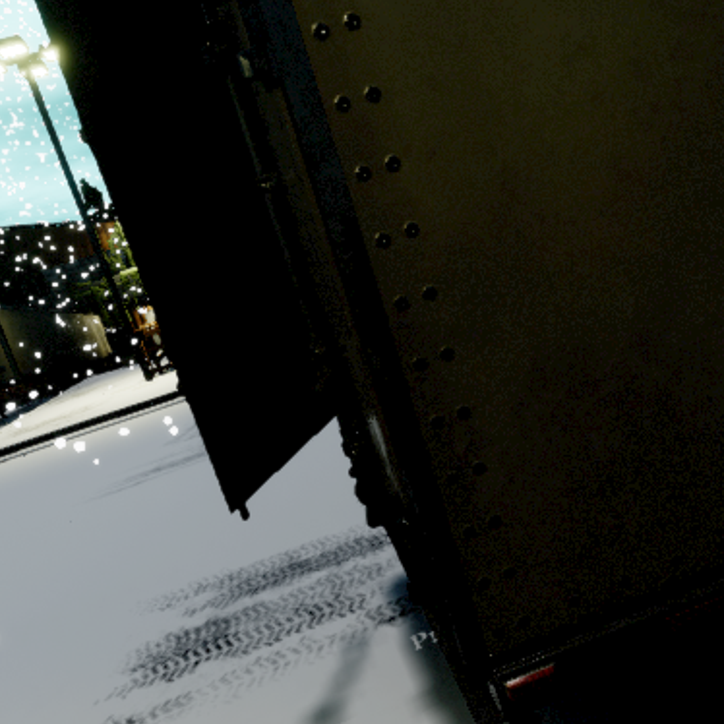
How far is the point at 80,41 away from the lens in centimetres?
249

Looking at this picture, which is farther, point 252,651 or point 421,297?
point 252,651

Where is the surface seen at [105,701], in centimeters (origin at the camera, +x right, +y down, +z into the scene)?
(-159, 212, 380)

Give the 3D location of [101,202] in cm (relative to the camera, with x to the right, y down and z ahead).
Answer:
(-3325, -2027, 8104)

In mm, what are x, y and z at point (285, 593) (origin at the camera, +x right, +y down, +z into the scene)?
(-545, 1681, 4419)

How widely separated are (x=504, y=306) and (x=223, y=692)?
3.27 metres

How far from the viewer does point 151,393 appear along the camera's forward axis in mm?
16294

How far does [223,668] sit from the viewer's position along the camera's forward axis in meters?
3.76

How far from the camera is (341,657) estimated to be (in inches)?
138

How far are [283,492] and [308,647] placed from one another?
2.93m

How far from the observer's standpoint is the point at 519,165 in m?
1.16

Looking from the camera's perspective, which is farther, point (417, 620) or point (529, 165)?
point (417, 620)

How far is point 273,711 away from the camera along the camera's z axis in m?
3.24

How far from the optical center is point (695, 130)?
1.20 metres

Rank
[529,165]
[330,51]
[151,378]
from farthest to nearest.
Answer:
1. [151,378]
2. [529,165]
3. [330,51]

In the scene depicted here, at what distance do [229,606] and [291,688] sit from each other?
126cm

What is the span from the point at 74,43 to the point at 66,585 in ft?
16.7

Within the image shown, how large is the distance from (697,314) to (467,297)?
0.49 metres

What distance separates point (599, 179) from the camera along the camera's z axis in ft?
3.87

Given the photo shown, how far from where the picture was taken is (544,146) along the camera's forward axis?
1.16 meters

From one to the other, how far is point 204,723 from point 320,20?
11.4 ft

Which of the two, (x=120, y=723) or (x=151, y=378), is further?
(x=151, y=378)

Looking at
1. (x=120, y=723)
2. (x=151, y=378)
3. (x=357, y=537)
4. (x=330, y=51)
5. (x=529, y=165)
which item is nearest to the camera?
(x=330, y=51)
